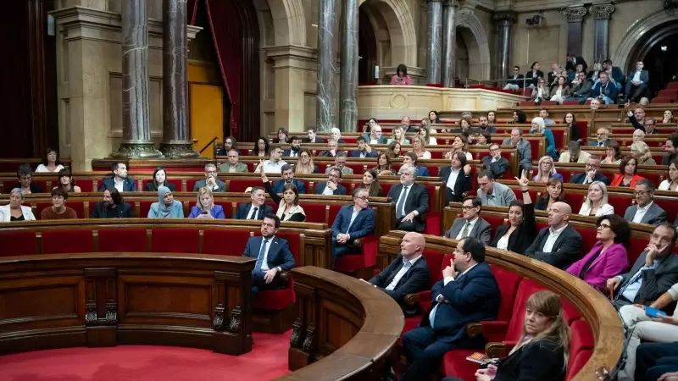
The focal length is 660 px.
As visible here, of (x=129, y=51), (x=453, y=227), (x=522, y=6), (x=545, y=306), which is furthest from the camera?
(x=522, y=6)

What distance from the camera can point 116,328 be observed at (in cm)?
409

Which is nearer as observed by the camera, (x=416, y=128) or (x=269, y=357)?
(x=269, y=357)

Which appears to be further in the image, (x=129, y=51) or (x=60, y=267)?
(x=129, y=51)

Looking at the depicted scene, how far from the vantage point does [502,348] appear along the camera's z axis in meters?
2.77

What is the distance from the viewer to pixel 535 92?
14289mm

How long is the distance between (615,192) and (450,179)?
1792mm

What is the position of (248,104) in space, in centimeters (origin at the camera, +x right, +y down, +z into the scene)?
(-173, -165, 1270)

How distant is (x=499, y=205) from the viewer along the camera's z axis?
556cm

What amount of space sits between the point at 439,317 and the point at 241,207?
2899mm

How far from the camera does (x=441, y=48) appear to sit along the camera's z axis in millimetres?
15469

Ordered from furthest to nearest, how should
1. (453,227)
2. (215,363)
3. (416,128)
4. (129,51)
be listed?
(416,128)
(129,51)
(453,227)
(215,363)

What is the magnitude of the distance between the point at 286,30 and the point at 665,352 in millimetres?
10521

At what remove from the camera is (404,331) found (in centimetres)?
345

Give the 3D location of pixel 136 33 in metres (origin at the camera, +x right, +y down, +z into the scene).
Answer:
(-2.61, -2.02, 8.50)

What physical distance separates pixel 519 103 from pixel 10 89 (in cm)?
972

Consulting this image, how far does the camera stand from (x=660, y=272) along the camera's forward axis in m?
3.29

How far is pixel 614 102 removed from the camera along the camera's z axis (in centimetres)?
1235

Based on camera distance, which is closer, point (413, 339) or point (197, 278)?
point (413, 339)

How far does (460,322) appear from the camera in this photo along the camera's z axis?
10.4 ft

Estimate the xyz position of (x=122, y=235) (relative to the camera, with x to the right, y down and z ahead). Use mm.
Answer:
(-1565, 328, 4777)

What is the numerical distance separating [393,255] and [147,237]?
6.04 ft

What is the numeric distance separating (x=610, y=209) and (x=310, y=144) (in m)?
5.65
